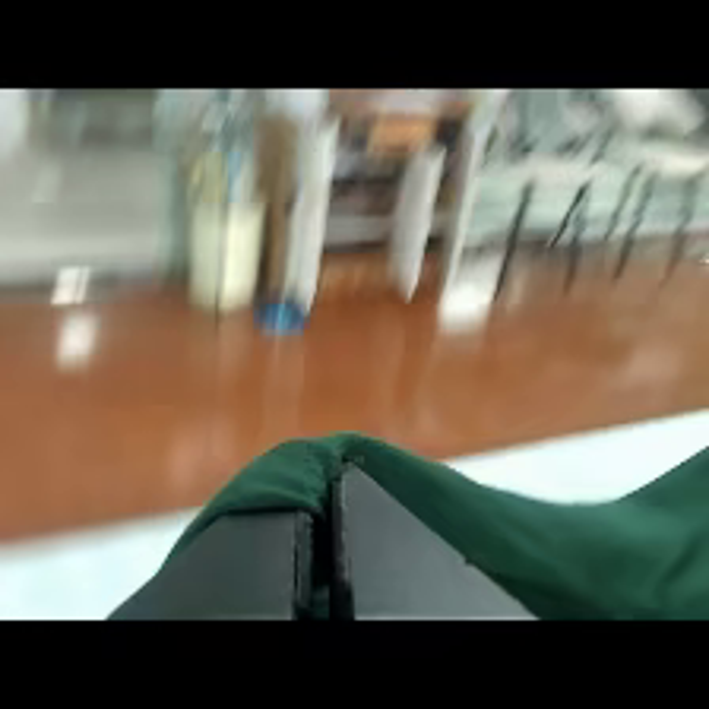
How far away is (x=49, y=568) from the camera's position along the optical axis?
885 mm

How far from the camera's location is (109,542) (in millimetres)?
931

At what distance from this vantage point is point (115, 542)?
0.93 metres
